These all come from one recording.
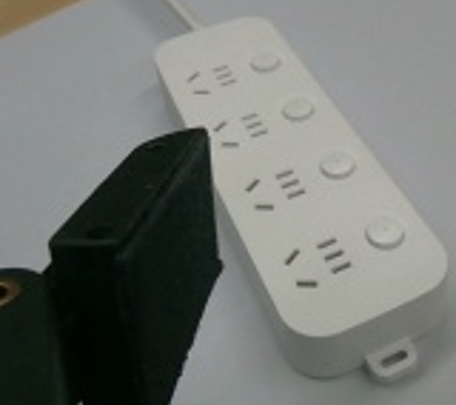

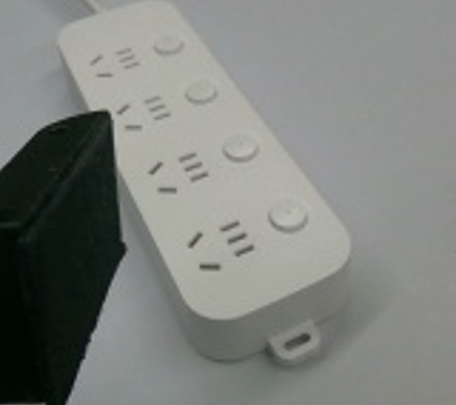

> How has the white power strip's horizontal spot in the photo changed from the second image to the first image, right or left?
Right
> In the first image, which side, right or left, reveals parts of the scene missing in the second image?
Left
